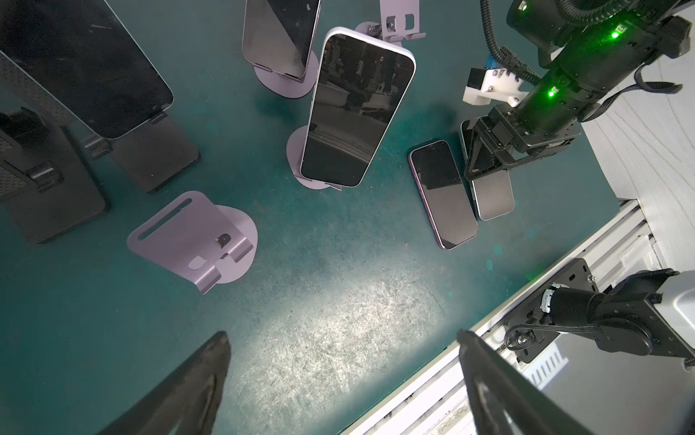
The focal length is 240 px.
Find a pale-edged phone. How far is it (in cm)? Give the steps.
Pixel: (357, 109)
Edges: (313, 101), (387, 128)
Size in pixels = √((387 − 313)² + (128 − 101)²) = 79 px
True size ≈ 7.0 cm
Distance from the camera = focal length × true size ÷ size in pixels = 240 × 7.0 ÷ 79 = 21.3 cm
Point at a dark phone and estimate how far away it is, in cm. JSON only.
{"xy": [279, 33], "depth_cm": 25.8}
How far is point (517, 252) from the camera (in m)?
0.394
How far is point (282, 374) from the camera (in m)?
0.284
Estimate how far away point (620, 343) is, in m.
0.279
